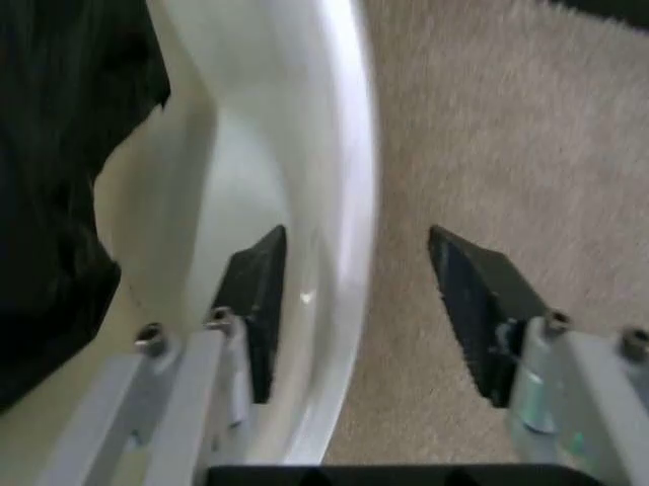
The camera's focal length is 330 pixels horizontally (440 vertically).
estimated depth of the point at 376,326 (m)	0.37
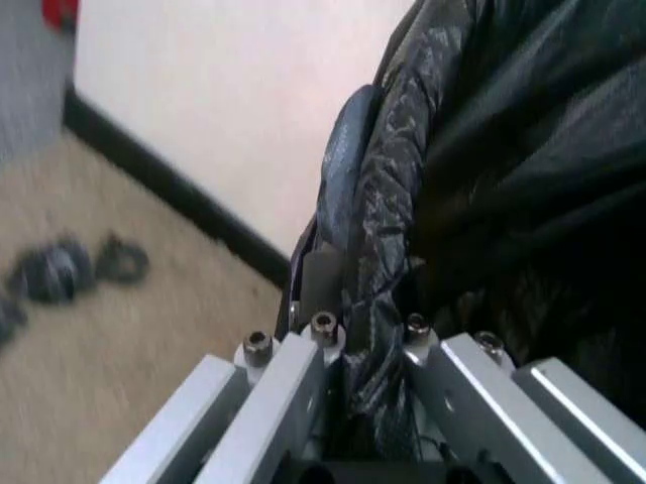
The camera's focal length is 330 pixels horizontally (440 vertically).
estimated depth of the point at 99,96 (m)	0.47
